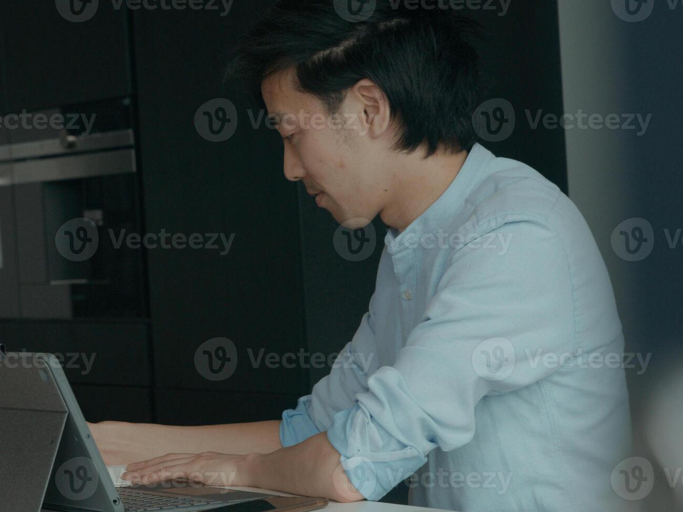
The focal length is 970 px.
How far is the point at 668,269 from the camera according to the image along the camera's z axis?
1448 mm

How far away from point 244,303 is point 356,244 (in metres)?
0.34

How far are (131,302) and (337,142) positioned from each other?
1655 millimetres

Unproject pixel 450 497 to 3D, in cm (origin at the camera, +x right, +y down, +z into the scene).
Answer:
(14, 31, 124)

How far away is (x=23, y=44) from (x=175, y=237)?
892 mm

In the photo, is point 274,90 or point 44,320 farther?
point 44,320

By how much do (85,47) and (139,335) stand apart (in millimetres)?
858

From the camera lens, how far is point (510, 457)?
118 centimetres

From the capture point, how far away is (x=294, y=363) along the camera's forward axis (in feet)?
7.80

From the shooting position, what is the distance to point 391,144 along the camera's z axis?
1299 mm

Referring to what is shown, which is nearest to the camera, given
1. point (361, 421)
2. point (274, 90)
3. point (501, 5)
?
point (361, 421)

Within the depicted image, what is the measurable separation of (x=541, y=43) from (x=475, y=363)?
129 centimetres

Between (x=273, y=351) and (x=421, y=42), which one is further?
(x=273, y=351)

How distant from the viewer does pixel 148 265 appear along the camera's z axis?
273cm

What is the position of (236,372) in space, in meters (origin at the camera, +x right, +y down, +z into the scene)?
(-0.27, 0.30, 2.50)

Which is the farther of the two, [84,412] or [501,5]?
[84,412]

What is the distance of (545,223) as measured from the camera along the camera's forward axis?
114 centimetres

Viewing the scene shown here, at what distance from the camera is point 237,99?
8.10ft

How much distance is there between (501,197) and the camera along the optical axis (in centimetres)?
118

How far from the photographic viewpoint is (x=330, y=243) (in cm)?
238

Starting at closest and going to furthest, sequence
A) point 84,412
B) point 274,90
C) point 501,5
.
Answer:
point 274,90 → point 501,5 → point 84,412

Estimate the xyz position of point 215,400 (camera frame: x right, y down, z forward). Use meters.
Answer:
(-0.34, 0.39, 2.57)

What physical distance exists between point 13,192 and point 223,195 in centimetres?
90
